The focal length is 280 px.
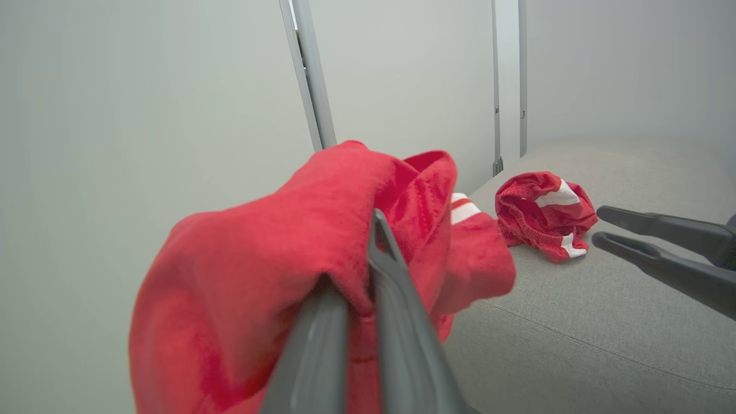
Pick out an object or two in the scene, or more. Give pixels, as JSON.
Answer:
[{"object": "red garment", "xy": [241, 269]}]

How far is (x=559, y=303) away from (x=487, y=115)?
125.4 centimetres

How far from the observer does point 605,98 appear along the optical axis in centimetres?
115.9

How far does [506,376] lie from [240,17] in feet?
2.610

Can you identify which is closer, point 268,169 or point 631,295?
point 631,295

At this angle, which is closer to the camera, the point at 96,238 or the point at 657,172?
the point at 96,238

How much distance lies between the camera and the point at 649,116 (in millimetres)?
1066

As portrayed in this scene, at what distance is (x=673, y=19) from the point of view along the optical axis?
0.919 metres

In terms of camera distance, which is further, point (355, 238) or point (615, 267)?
point (615, 267)

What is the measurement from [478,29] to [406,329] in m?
1.524

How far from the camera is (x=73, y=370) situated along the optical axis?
0.427m

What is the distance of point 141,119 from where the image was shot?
1.523 feet

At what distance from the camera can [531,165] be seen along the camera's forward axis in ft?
2.794

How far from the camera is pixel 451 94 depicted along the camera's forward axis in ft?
3.803

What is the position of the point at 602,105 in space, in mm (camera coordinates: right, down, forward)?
(1008, -398, 1176)

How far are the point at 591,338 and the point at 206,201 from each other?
2.168 feet

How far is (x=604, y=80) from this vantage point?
114.2 cm

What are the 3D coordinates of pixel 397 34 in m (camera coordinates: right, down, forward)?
(0.089, -0.518, 0.881)
